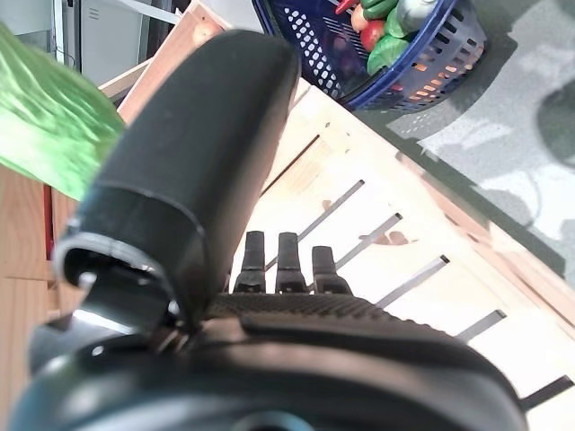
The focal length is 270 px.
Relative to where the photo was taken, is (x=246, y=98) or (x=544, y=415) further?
(x=544, y=415)

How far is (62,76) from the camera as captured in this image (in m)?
0.19

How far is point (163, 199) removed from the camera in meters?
0.05

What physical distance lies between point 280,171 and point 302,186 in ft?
0.20

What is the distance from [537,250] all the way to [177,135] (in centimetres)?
72.5

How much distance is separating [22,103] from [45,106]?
0.039ft

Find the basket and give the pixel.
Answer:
[423,54]

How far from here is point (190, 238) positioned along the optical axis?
2.13 inches

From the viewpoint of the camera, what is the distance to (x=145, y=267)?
0.170 ft

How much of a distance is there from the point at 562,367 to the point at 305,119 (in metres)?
0.37

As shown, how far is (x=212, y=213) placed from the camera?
5.8cm

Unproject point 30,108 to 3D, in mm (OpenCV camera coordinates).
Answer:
(-152, -73, 180)

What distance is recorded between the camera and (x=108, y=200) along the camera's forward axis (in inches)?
2.02

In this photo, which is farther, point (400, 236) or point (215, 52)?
point (400, 236)

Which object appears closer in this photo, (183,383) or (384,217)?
(183,383)

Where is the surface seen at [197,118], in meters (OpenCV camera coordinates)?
(-0.015, -0.024, 0.064)

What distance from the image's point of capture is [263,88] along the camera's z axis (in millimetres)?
76

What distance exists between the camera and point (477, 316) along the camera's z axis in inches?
11.63
